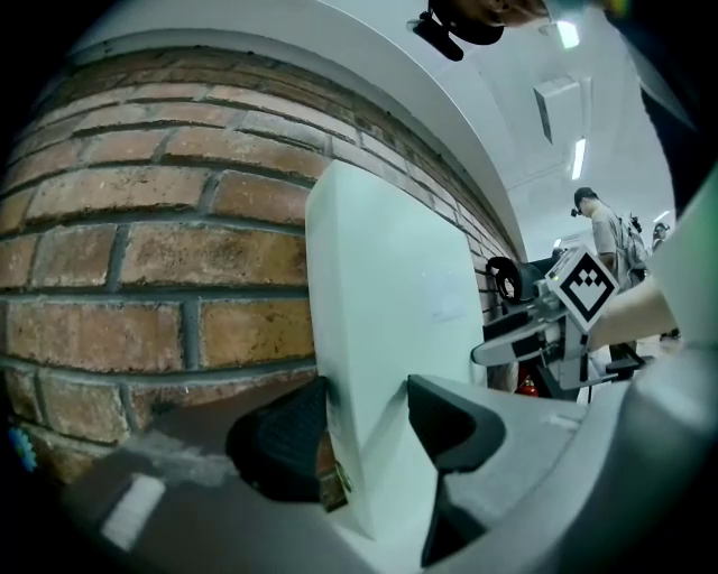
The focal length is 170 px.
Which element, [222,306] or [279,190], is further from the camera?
[279,190]

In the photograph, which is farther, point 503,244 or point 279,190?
point 503,244

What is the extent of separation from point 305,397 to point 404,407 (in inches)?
2.60

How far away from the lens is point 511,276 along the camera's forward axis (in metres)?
0.41

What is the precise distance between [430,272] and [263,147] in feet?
0.68

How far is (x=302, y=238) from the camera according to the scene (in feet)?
0.47

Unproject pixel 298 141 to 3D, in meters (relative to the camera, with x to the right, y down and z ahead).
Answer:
(-0.077, -0.179, 0.155)

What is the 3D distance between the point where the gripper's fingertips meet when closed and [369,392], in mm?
26

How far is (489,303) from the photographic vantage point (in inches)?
18.00

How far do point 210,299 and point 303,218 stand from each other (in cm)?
10.4

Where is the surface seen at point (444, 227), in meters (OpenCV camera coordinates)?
(0.081, -0.064, 0.152)

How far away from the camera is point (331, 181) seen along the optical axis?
0.319 feet

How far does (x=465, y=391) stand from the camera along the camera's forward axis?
2.37 inches

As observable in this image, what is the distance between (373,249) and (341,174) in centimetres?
5.5

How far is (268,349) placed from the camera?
0.11 metres

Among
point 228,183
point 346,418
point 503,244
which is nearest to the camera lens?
point 346,418

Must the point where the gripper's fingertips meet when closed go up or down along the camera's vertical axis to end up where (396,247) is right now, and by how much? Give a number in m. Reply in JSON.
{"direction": "up", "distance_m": 0.083}

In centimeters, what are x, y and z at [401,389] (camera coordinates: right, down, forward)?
(2.4, 6.2, 9.7)

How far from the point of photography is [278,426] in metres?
0.05

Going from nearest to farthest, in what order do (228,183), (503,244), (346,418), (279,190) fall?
(346,418) → (228,183) → (279,190) → (503,244)

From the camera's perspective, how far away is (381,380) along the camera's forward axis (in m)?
0.09

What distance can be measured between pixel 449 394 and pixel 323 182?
14.2cm

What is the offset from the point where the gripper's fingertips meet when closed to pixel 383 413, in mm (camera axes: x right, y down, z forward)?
(4, 19, -23)

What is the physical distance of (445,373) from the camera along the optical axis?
0.12 metres

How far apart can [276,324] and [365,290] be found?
75mm

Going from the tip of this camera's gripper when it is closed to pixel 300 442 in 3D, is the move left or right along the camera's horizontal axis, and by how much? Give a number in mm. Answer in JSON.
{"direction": "left", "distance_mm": 36}

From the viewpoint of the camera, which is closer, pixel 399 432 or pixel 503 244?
pixel 399 432
